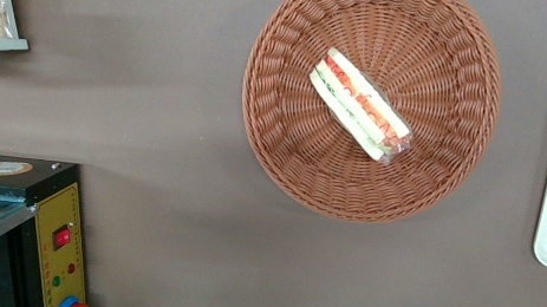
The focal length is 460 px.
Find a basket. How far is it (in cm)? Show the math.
Position in the image: (279, 134)
Endpoints: (242, 93), (499, 93)
Span in pixels = 499 - 242 = 257 px
Actual span ≈ 29.2 cm
Distance from the camera = focal length * actual span / span in pixels = 460 * 29.2 / 257 = 52.3 cm
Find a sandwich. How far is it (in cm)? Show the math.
Position in the image: (358, 105)
Endpoints: (340, 122), (378, 91)
Span in pixels = sqrt((378 - 340)^2 + (122 - 91)^2) = 49 px
Actual span ≈ 5.1 cm
Distance from the camera = focal length * actual span / span in pixels = 460 * 5.1 / 49 = 47.9 cm
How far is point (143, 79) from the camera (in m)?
0.59
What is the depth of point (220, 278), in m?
0.67
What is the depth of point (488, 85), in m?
0.51
